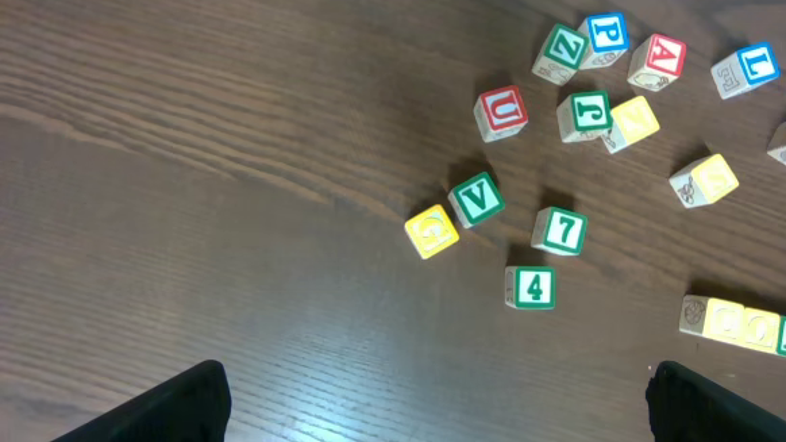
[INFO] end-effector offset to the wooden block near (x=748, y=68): 0.250 m right; 0.036 m up; 0.298 m forward
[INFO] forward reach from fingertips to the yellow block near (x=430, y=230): 0.213 m
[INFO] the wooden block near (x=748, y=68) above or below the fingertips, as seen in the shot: above
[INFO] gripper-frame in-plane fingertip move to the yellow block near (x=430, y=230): 0.004 m left; 0.066 m down
